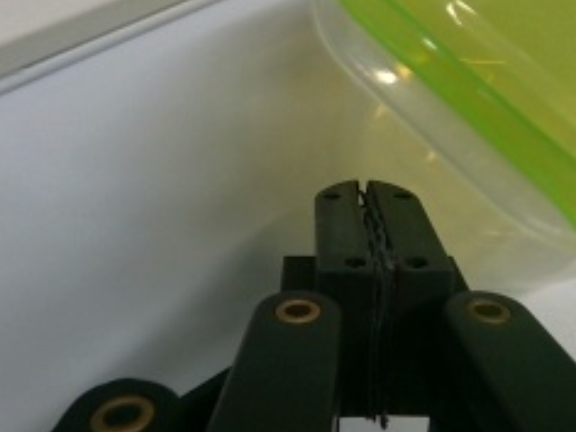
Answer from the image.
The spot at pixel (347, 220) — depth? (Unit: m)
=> 0.092 metres.
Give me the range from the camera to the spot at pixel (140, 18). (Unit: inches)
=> 5.8 inches.
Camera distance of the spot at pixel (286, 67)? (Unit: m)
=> 0.151 metres.
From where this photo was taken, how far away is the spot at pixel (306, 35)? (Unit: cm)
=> 15.7 centimetres.
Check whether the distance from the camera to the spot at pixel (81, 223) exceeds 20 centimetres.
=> No.
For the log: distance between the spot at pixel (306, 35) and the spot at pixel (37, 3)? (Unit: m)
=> 0.072 metres.
